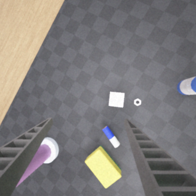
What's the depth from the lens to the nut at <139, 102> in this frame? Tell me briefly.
Maybe 30.6 cm.

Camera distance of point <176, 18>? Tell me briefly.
Roughly 29.2 cm.

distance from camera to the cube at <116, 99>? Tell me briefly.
I'd say 29.3 cm.

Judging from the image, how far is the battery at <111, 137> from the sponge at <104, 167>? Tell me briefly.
That's roughly 9.6 cm.

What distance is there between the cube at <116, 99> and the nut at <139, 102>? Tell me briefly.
About 7.8 cm, straight-line.

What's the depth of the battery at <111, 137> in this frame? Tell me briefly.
It's about 31.7 cm away.

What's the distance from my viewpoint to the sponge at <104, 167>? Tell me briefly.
31.0 cm or so.

